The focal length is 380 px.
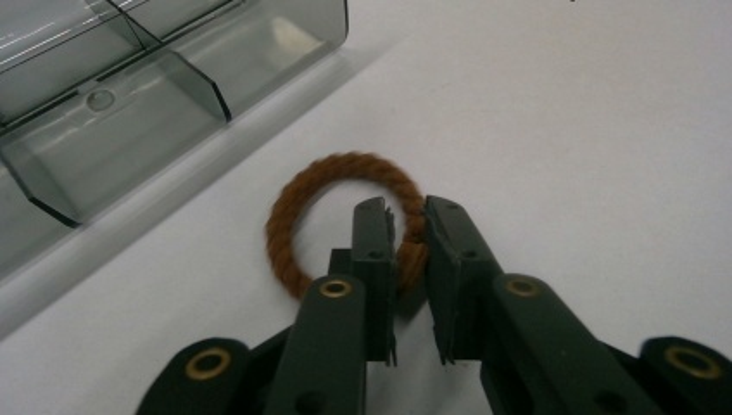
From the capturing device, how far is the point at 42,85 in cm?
15.9

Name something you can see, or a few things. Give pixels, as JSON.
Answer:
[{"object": "clear box", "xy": [130, 95]}, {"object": "rope ring", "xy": [335, 215]}]

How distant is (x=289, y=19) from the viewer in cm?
17.3

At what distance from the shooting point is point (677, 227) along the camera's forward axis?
11.6 cm

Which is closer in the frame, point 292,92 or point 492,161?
point 492,161

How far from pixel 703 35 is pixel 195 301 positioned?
227 mm

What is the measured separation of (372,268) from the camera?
0.074 metres

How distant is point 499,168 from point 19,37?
0.710ft

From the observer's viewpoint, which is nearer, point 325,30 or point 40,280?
point 40,280

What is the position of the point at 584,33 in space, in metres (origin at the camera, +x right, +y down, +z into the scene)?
(0.097, -0.077, 0.166)

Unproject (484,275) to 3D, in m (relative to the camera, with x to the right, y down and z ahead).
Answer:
(0.023, 0.013, 0.073)

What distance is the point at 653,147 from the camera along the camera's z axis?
0.132 m

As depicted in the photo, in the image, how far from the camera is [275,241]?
0.381 ft

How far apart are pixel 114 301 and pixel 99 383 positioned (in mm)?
22

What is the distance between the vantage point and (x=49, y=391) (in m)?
0.100

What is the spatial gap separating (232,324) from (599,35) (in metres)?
0.188

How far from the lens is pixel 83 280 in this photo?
0.115m

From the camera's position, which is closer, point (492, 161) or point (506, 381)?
point (506, 381)
